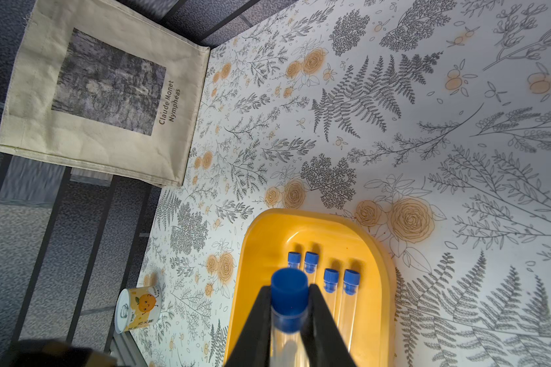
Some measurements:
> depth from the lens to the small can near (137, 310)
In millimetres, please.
439mm
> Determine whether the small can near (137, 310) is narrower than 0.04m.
no
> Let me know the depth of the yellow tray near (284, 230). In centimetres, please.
27.5cm
